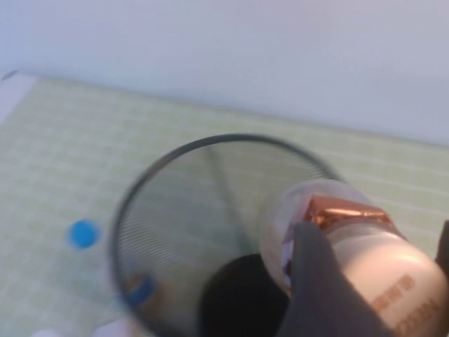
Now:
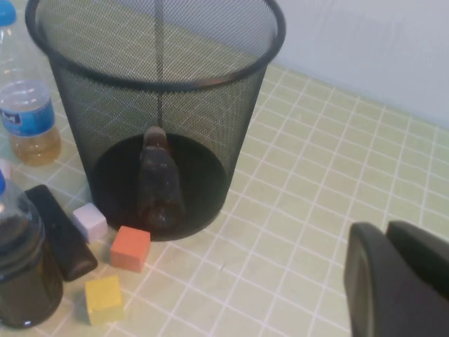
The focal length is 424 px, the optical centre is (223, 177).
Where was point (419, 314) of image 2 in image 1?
on the gripper
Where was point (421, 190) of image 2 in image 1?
out of view
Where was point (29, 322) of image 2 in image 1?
out of view
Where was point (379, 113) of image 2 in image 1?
out of view
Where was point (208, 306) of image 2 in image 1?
out of view
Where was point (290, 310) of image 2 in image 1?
out of view
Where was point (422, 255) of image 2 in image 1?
on the gripper
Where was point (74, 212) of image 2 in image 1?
out of view
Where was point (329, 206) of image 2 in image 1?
out of view
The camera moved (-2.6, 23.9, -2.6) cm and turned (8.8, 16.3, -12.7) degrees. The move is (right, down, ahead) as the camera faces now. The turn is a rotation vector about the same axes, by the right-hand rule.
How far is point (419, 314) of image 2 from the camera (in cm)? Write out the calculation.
Match in image 1: it moves with the camera, so can't triangulate
Depth ≈ 7.1 cm
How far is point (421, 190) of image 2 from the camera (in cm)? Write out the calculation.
Match in image 1: out of view, so can't triangulate
Depth ≈ 62.1 cm
